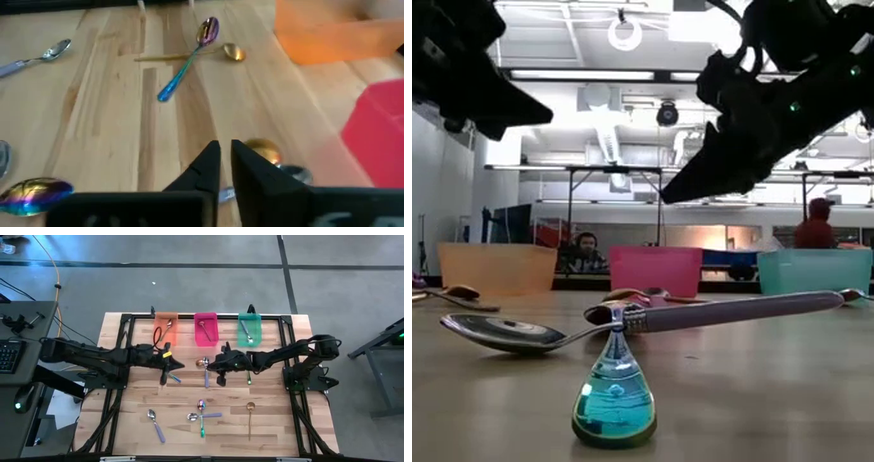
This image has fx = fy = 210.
The gap from the gripper tips to the blue handle at (183, 68) is around 8.8 inches.
For the fingertips to be even with the gold spoon at (189, 55), the arm must advance 9.8 inches.
Lining my fingers up with the gold spoon at (189, 55) takes a sideways move of 1.5 inches left.
